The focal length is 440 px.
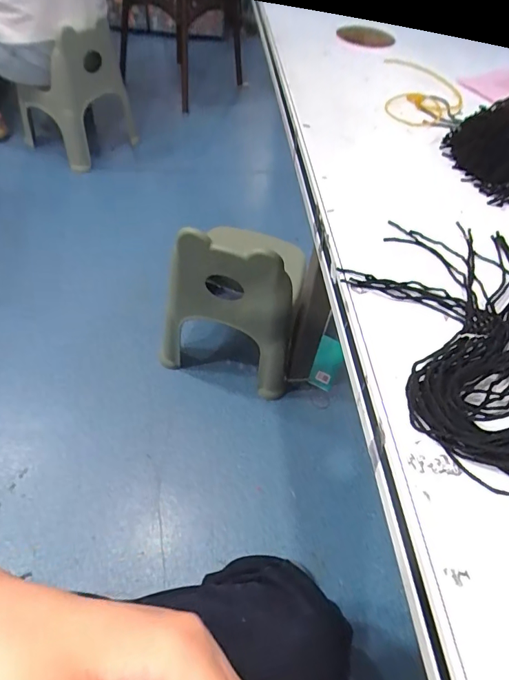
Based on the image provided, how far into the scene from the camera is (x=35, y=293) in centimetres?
115.3

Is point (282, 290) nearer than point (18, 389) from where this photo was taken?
Yes

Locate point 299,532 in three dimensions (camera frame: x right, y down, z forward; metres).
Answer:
(0.090, 0.387, 0.880)

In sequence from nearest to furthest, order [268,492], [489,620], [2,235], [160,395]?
1. [489,620]
2. [268,492]
3. [160,395]
4. [2,235]

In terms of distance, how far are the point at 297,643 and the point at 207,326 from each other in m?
0.77

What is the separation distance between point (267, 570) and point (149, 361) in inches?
26.74

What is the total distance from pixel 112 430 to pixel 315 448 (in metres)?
0.45

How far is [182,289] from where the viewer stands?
88.3 centimetres

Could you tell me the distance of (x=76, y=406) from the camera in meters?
0.98

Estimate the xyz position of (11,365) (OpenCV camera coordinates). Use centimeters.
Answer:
(-56.8, 6.0, 101.9)

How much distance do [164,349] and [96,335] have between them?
20.7cm

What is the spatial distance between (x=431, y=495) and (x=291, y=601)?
0.28 metres

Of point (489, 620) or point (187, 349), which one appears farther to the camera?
point (187, 349)

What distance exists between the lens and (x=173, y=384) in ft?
3.35

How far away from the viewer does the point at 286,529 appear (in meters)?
0.88

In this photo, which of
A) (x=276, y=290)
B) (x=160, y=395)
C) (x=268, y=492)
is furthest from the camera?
(x=160, y=395)

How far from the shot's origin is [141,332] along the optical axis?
1.08 metres

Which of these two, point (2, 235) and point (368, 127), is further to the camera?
point (2, 235)

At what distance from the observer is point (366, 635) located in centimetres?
77.7

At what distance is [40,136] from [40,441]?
37.83 inches

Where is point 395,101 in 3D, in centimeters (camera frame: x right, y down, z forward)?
(11.2, -18.9, 34.7)

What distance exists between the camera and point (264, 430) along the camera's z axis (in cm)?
99.5

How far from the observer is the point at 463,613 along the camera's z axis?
138 mm
